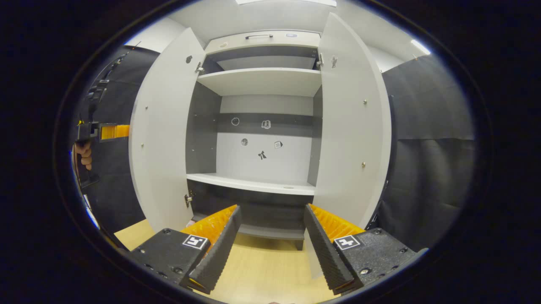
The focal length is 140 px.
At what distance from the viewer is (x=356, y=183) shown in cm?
14.9

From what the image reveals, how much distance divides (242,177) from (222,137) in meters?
0.239

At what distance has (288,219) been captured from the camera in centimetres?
52.5

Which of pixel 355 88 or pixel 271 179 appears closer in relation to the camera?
pixel 355 88

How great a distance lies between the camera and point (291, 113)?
56.9 centimetres

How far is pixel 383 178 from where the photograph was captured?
101 mm

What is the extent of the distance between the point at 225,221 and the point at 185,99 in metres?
0.434

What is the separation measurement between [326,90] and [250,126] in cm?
39.4

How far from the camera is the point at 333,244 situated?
0.065 meters

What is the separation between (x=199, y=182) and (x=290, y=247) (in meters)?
0.489

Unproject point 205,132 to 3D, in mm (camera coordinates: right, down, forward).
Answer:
(-279, -108, 521)

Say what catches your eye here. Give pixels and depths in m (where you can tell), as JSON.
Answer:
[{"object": "floor", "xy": [262, 270]}, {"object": "top drawer", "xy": [258, 36]}, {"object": "shoe cabinet", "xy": [262, 82], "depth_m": 0.427}]

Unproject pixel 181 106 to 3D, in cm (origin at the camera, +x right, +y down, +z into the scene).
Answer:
(-28.6, -17.5, 33.4)

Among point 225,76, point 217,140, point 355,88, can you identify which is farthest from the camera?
point 217,140

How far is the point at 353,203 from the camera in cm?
14.5

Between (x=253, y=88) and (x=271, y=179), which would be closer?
(x=253, y=88)

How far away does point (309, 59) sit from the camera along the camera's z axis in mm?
393

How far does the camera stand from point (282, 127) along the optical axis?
0.587m
